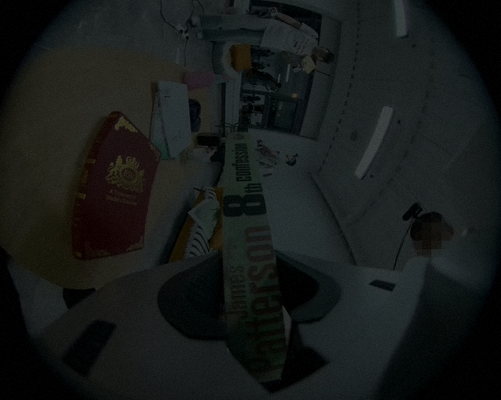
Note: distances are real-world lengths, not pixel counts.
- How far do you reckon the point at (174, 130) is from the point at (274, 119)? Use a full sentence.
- The estimated distance from the point at (274, 119) to the point at (174, 130) is 10.4 ft.
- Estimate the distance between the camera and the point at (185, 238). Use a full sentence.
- By my estimate, the point at (185, 238) is 3.2 ft from the camera.
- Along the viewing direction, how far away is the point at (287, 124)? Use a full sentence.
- The camera's distance to the point at (287, 124) comes out to 9.3 ft.
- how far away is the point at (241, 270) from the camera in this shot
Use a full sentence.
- By my estimate, the point at (241, 270) is 0.3 ft from the camera.
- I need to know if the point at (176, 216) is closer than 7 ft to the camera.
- yep
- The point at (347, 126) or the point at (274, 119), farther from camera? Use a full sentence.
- Seen from the camera, of the point at (347, 126) and the point at (274, 119) the further one is the point at (274, 119).
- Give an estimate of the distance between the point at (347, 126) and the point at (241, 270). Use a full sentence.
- Measured point to point, the point at (347, 126) and the point at (241, 270) are 11.4 ft apart.
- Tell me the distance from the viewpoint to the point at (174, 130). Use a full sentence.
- The photo places the point at (174, 130) at a depth of 1.2 ft.
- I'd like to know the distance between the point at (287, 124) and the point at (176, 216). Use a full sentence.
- In the real scene, the point at (287, 124) and the point at (176, 216) are separated by 10.8 ft, point to point.
